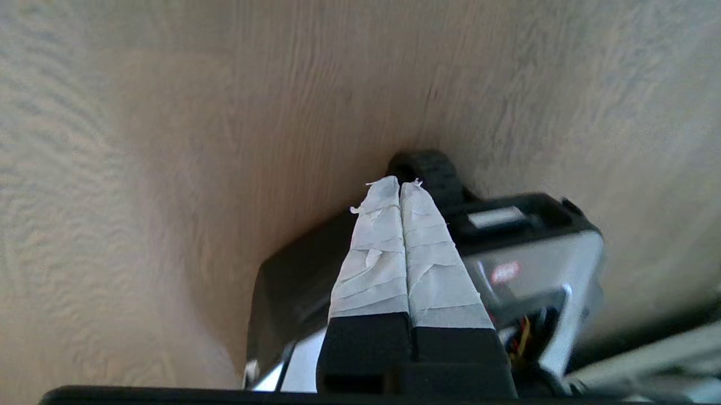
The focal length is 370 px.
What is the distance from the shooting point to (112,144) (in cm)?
40.1

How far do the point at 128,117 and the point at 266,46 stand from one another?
0.17 m

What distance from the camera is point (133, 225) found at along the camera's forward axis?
0.46m

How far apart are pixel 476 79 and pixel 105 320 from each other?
0.65 metres

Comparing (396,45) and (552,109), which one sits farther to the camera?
(552,109)

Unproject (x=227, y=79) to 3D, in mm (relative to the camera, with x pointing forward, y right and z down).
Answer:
(411, -150, -145)

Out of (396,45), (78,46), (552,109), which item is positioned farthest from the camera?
(552,109)

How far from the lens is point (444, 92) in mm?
538

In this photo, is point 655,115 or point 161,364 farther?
point 655,115

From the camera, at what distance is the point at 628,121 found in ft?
2.51

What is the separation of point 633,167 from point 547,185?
0.994 ft

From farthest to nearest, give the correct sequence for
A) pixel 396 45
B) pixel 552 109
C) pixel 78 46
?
pixel 552 109
pixel 396 45
pixel 78 46

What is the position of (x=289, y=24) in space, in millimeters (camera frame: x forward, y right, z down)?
(406, -79, -204)

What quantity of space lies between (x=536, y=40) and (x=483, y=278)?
1.312 feet

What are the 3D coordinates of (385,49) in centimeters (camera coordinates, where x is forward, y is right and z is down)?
(46.7, 3.1, -20.2)

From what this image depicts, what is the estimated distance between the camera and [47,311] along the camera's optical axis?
47.8cm

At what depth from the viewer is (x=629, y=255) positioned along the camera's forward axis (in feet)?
3.45

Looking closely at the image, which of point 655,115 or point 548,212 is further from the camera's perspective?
point 655,115

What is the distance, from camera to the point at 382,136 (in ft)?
1.76

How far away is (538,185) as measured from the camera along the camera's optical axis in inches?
29.51

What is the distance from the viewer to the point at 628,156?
0.85 m

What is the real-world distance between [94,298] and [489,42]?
65.4cm

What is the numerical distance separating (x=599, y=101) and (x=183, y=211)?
74.1 centimetres
